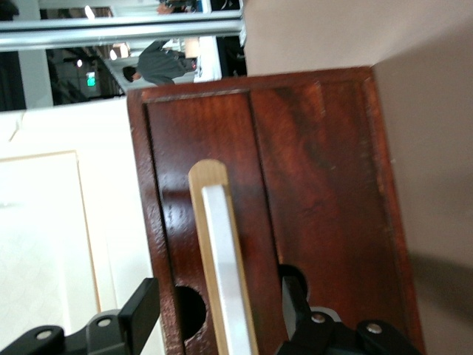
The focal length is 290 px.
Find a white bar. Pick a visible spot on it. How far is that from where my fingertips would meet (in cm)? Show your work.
Where the fingertips would meet: at (217, 273), depth ≈ 16.3 cm
White bar: at (225, 273), depth ≈ 18.8 cm
Forward = object depth - fingertip depth = 18.8 - 16.3 = 2.5 cm
Right of the fingertips ≈ 0.4 cm
Down from the fingertips ≈ 0.8 cm
Straight-line distance = sqrt(forward^2 + right^2 + down^2) = sqrt(2.5^2 + 0.4^2 + 0.8^2) = 2.7 cm
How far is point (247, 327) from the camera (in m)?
0.19
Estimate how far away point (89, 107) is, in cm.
21.5
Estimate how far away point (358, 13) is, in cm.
25.7
